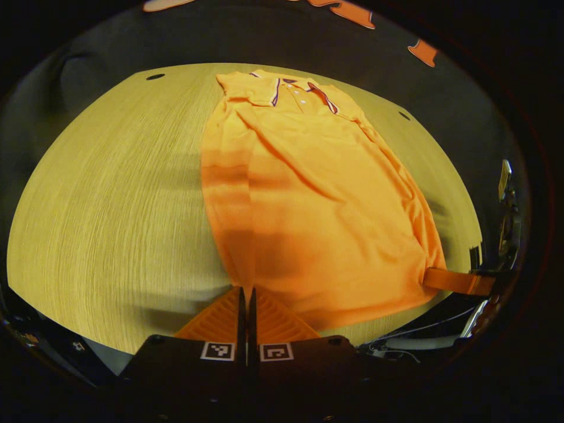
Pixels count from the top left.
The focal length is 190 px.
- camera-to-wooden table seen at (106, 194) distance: 14 cm
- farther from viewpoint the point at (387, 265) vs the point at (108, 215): the point at (387, 265)
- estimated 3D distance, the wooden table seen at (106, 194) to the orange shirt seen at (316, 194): 24 cm
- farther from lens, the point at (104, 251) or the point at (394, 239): the point at (394, 239)
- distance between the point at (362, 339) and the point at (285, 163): 24 cm
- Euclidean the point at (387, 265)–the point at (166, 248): 23 cm
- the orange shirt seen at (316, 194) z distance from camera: 20 cm
